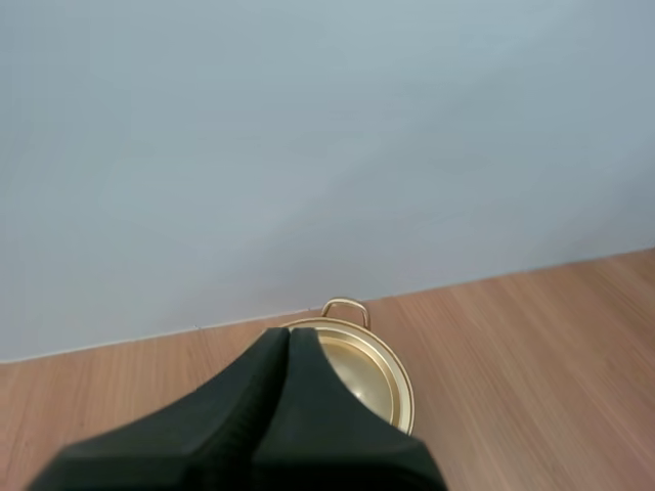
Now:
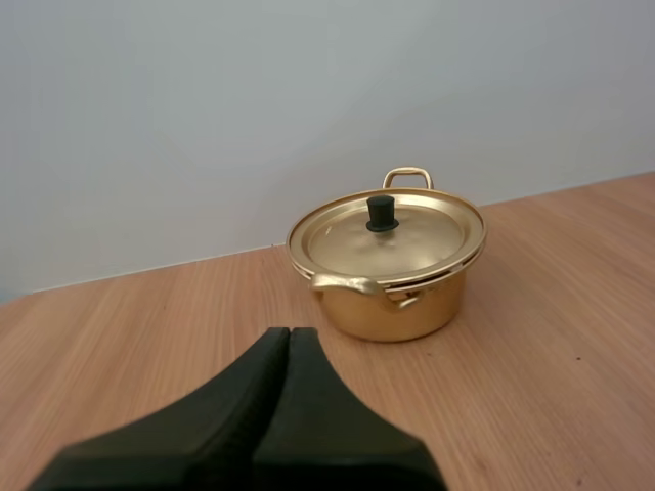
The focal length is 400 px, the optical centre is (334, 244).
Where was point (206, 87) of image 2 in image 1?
[134, 207]
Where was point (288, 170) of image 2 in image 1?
[223, 273]
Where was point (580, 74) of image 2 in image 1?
[514, 202]
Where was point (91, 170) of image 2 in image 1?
out of view
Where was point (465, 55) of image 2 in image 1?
[417, 186]
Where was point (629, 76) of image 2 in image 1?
[552, 204]
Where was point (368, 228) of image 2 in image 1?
hidden
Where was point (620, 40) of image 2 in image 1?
[552, 179]
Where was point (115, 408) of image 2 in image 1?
out of view
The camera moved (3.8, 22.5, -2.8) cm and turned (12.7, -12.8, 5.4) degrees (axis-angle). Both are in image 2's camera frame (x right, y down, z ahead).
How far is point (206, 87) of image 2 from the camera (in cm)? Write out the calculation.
Match in image 1: (134, 207)
Lens distortion: small
With the camera's turn undone = (134, 207) rotated by (-12.7, 12.8, -5.4) degrees = (237, 309)
Shift in y = 309 − 87 = 222 px
Pixels from centre = 309 − 244 = 65 px
Depth = (focal length × move down − pixels from centre × move ahead) / shift = (400 × 22.5 − 65 × (-2.8)) / 222 = (9000 − (-182)) / 222 = 9182 / 222 = 41.4 cm
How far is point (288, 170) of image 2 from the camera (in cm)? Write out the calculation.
Match in image 1: (223, 273)
Lens distortion: small
With the camera's turn undone = (223, 273) rotated by (-12.7, 12.8, -5.4) degrees = (320, 369)
Shift in y = 369 − 170 = 199 px
Pixels from centre = 369 − 244 = 125 px
Depth = (focal length × move down − pixels from centre × move ahead) / shift = (400 × 22.5 − 125 × (-2.8)) / 199 = (9000 − (-350)) / 199 = 9350 / 199 = 47.0 cm
